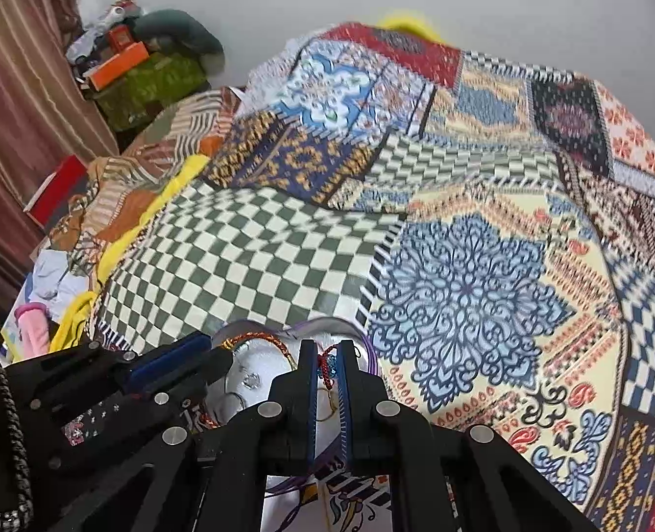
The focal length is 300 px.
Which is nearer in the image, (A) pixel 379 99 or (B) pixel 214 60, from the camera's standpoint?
(A) pixel 379 99

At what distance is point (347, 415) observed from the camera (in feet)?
0.257

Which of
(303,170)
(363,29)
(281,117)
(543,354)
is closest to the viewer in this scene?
(543,354)

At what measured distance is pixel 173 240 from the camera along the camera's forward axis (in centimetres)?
25.1

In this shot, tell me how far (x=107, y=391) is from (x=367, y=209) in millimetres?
235

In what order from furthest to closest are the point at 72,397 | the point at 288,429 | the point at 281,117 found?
the point at 281,117 → the point at 72,397 → the point at 288,429

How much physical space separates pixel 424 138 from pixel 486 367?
29.5cm

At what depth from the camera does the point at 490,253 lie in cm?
18.3

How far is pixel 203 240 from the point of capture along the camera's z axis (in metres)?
0.239

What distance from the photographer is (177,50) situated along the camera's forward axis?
105.4 cm

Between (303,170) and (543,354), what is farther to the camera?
(303,170)

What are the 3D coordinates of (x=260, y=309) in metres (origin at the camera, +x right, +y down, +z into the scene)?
(-0.047, 0.031, 0.208)

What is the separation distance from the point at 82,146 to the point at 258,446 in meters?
1.828

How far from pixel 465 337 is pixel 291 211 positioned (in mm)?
178

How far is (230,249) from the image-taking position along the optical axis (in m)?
0.235

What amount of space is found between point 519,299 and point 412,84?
0.380 meters

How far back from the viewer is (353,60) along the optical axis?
14.94 inches

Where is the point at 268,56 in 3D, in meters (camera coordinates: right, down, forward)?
(-0.278, -1.013, 1.187)

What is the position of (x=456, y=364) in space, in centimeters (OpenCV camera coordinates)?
(7.4, 5.5, 15.5)

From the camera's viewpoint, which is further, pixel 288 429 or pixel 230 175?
pixel 230 175

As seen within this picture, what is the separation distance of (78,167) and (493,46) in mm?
1619

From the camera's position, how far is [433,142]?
1.108ft

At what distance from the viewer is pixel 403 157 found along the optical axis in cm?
32.6
